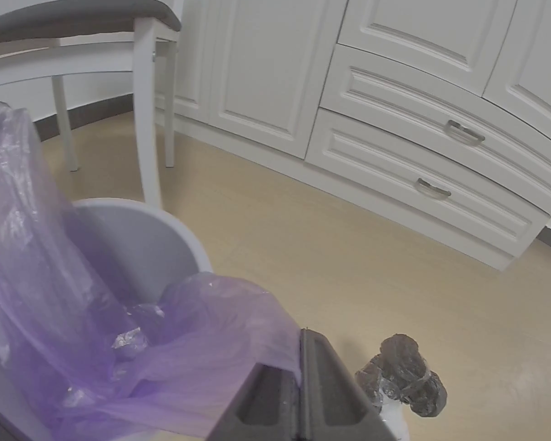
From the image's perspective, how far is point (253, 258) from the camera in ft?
1.673

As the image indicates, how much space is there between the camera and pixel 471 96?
0.415 m

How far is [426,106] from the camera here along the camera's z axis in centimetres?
48.4

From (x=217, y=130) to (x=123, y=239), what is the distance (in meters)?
0.712

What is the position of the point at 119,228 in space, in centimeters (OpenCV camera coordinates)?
(-16.5, 0.9, 22.6)

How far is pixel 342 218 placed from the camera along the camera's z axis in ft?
2.248

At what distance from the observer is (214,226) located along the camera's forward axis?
1.858 feet

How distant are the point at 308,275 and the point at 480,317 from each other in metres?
0.473

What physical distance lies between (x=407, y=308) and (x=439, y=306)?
0.100 meters

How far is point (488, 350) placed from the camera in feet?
1.240

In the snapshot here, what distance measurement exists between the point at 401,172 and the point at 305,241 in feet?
1.137

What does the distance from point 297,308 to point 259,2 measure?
2.641ft

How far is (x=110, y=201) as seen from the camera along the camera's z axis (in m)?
0.215

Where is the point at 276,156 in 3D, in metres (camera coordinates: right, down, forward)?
(0.001, -0.221, 0.797)

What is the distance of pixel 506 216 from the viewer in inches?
19.83

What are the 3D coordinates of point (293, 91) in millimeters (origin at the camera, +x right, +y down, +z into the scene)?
(47, -379, 637)

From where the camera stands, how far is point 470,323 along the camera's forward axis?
1.434ft

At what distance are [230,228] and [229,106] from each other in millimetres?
456

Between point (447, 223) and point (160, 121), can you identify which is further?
point (160, 121)

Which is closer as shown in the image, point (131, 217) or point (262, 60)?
point (131, 217)

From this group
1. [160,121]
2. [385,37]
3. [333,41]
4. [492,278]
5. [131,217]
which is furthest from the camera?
[160,121]

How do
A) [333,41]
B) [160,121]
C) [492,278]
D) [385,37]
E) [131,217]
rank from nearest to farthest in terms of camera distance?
1. [131,217]
2. [385,37]
3. [333,41]
4. [492,278]
5. [160,121]
